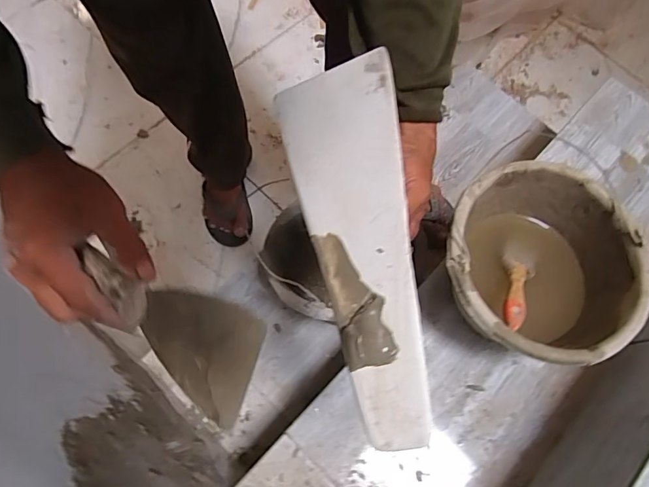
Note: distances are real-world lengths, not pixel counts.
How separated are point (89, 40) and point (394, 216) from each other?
4.103ft

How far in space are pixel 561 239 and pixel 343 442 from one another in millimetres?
404

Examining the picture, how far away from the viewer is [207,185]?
41.74 inches

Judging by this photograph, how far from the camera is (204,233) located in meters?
1.071

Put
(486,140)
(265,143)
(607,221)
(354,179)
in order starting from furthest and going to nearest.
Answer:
1. (265,143)
2. (486,140)
3. (607,221)
4. (354,179)

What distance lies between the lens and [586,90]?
1.199m

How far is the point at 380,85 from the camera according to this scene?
35.7cm

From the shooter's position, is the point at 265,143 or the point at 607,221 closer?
the point at 607,221

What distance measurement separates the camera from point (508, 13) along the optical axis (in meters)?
1.093

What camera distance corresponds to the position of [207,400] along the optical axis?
12.78 inches

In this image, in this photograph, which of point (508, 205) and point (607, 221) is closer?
point (607, 221)

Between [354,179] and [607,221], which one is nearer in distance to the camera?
[354,179]

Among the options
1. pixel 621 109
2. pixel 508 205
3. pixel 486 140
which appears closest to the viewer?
pixel 508 205

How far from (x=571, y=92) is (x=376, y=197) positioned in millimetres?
1124

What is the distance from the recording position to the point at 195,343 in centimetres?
31.9

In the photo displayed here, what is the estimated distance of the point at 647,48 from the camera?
1.264 m

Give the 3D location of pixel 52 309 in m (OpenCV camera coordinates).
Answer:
(-0.190, 0.046, 0.337)

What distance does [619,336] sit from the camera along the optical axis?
465 millimetres

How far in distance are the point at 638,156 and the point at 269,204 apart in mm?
751

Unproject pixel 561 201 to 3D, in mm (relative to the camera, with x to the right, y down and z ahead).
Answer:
(309, -54, 571)

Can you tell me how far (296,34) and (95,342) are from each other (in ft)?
3.196

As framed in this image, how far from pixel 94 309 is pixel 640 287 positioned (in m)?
0.537

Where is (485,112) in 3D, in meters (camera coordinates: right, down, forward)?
(0.351, -0.286, 0.968)
